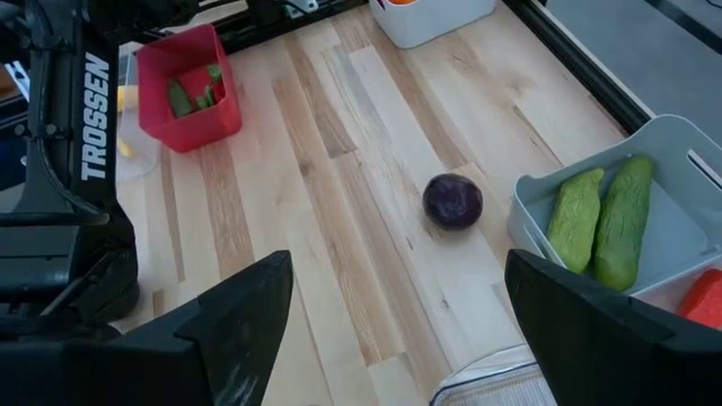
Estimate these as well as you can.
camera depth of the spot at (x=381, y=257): 427 millimeters
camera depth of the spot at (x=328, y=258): 436 millimeters
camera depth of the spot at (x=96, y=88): 267 millimeters
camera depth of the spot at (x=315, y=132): 529 millimeters
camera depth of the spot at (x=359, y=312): 402 millimeters
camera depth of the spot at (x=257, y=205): 485 millimeters
